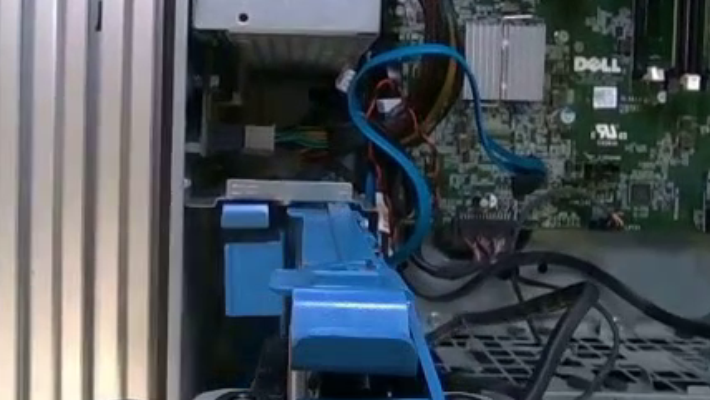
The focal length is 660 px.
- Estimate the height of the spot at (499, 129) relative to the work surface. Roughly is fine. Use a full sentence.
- Relative to the work surface, the height of the spot at (499, 129) is 16 millimetres.
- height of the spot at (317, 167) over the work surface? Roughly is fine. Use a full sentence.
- The spot at (317, 167) is 48 millimetres above the work surface.
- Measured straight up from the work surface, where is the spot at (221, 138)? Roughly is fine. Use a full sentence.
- Measured up from the work surface, the spot at (221, 138) is at 135 millimetres.
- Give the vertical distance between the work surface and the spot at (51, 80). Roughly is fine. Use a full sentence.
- Measured up from the work surface, the spot at (51, 80) is at 0 millimetres.
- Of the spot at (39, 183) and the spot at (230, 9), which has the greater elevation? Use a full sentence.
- The one that's higher is the spot at (230, 9).
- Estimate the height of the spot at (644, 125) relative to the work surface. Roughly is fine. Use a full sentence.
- Measured up from the work surface, the spot at (644, 125) is at 15 millimetres.
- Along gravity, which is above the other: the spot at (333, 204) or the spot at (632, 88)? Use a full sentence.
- The one that's higher is the spot at (333, 204).
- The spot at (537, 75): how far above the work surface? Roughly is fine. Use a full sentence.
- The spot at (537, 75) is 23 millimetres above the work surface.
